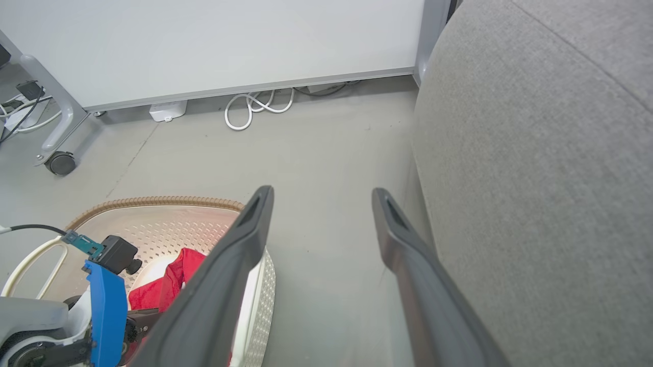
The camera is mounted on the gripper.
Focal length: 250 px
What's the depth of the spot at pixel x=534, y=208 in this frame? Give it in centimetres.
13.6
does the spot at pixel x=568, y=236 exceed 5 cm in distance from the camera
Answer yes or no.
yes
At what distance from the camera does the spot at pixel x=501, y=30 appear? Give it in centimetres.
18.7
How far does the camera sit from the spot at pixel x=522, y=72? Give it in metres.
0.160
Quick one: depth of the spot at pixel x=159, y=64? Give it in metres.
0.587
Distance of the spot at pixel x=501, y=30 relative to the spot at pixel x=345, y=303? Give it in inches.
14.6
